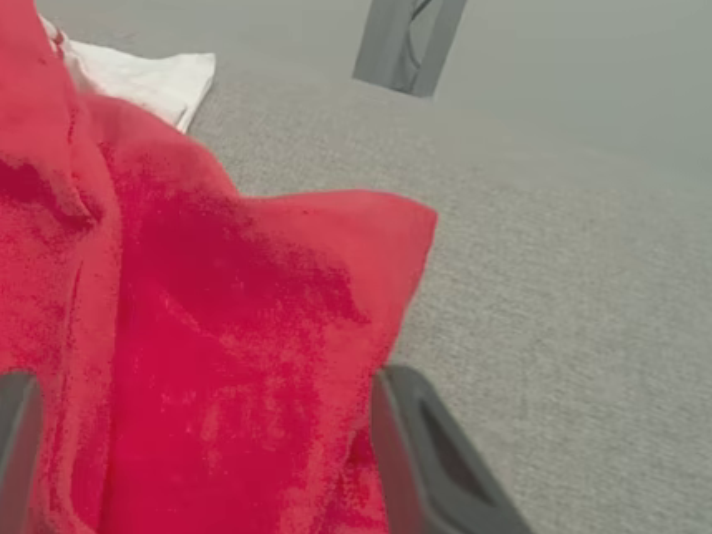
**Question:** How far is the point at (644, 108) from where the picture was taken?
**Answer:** That's 71.1 cm.

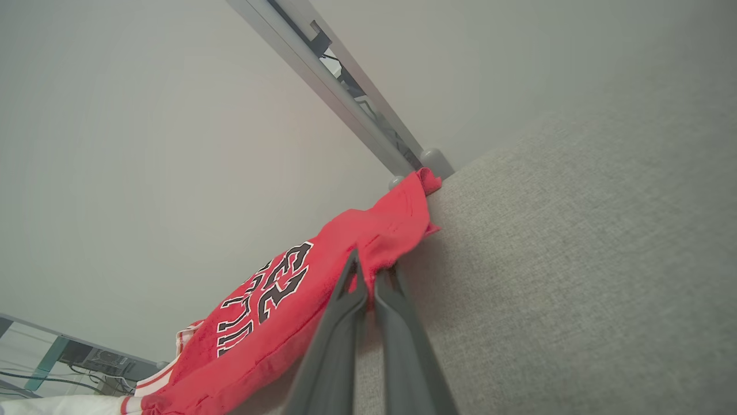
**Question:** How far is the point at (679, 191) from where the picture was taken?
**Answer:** That's 12.0 cm.

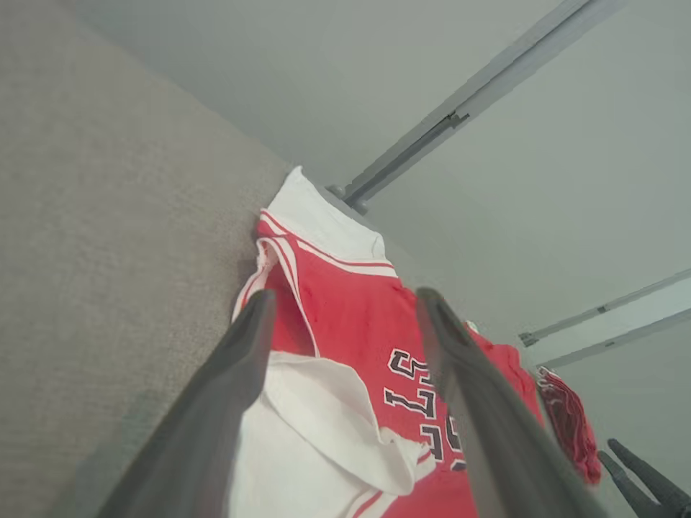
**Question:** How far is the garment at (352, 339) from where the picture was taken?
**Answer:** That's 24.4 cm.

